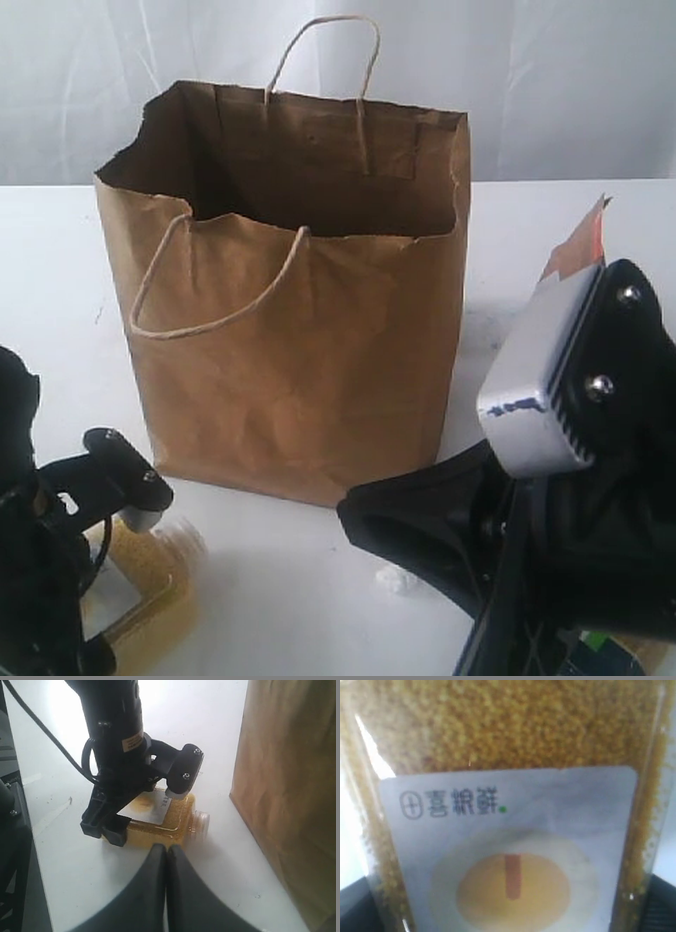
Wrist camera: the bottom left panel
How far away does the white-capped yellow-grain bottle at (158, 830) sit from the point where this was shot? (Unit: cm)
30.7 cm
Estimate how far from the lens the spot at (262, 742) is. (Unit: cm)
26.3 cm
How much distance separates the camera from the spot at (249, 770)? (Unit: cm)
31.3 cm
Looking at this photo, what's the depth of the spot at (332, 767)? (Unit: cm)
17.0 cm
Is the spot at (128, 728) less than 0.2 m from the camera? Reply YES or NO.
NO
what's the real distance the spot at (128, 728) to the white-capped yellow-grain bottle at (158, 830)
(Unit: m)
0.125 m
